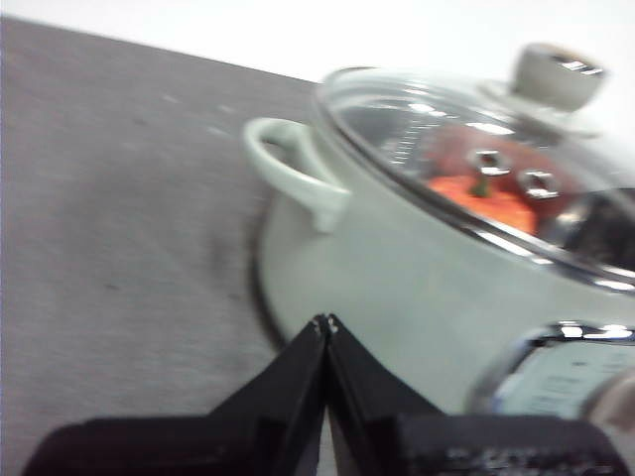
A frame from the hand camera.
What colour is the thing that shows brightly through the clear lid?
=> Orange-red
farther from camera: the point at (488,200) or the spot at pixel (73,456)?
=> the point at (488,200)
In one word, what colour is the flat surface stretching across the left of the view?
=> Grey
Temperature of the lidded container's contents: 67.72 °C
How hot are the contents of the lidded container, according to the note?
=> 67.72 °C
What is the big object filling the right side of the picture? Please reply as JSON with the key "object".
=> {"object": "cooking pot with a glass lid"}
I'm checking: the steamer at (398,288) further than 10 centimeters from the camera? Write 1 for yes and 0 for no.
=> 1
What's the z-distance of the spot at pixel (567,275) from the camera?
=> 17.0 centimeters
